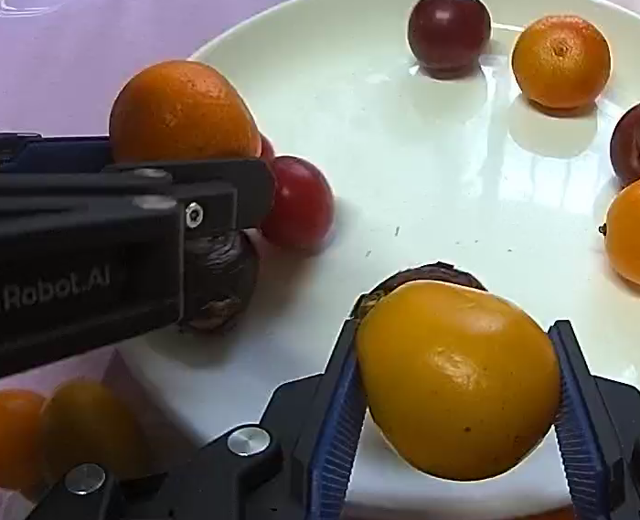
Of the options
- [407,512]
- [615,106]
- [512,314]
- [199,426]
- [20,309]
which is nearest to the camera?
[20,309]

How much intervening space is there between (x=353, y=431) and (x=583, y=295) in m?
0.109

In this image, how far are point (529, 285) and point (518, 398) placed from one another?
9.7 cm

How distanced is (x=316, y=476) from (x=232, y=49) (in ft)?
0.726

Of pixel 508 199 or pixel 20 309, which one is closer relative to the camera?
pixel 20 309

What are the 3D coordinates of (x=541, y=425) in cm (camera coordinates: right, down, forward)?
(3.8, 3.1, 9.3)

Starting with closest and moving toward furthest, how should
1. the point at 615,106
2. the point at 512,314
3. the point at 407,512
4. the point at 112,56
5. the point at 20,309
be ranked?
the point at 20,309 → the point at 512,314 → the point at 407,512 → the point at 615,106 → the point at 112,56

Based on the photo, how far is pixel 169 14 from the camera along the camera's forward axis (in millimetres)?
350

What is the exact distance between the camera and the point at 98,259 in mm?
72

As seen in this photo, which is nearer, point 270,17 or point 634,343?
point 634,343

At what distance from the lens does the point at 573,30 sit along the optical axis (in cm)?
20.3

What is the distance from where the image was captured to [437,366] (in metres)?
0.094

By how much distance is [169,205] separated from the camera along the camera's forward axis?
3.20 inches

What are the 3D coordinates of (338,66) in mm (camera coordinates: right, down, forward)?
(7, -94, 264)

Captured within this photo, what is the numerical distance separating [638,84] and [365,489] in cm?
20.4

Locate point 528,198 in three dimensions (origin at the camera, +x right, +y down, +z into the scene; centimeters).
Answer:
(7.8, -2.3, 20.0)

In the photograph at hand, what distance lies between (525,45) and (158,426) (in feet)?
0.682

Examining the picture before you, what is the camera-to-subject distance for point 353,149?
23.4cm

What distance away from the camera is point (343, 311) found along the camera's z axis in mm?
188

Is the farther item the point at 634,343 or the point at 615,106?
the point at 615,106

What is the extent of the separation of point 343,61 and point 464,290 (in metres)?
0.191

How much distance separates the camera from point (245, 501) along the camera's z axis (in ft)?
0.248

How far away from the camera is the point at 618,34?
0.219 meters
